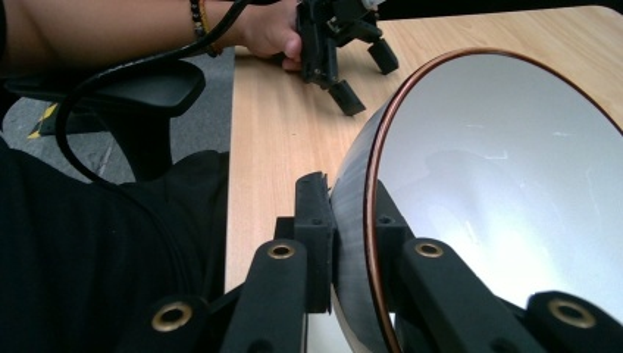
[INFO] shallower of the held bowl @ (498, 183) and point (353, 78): The held bowl @ (498, 183).
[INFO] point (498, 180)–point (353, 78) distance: 11.4 inches.
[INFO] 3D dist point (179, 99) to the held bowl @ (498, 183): 13.3 inches.
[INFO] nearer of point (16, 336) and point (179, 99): Point (16, 336).
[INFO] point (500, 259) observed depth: 5.8 inches.
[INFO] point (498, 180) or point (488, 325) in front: Point (488, 325).
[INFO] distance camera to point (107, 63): 14.6 inches.
